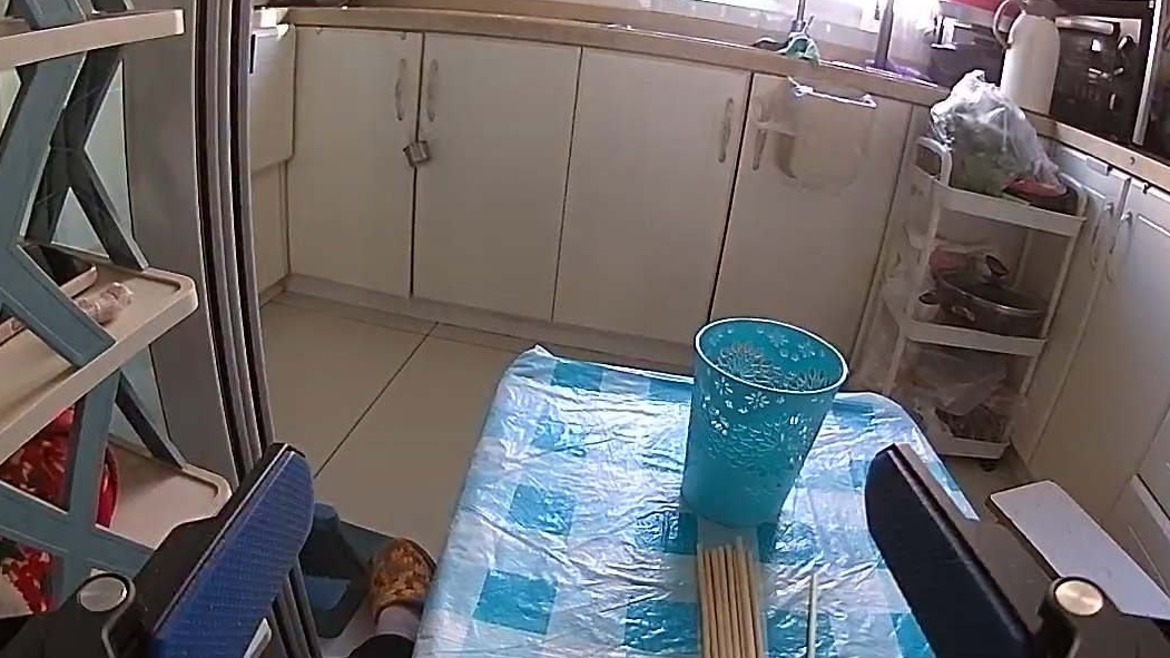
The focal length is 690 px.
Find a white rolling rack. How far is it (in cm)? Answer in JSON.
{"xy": [926, 199], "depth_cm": 125.8}
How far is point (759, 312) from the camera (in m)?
1.589
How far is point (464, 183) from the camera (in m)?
1.597
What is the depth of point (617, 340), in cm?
168.7
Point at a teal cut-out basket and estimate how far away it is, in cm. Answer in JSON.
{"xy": [754, 455], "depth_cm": 54.6}
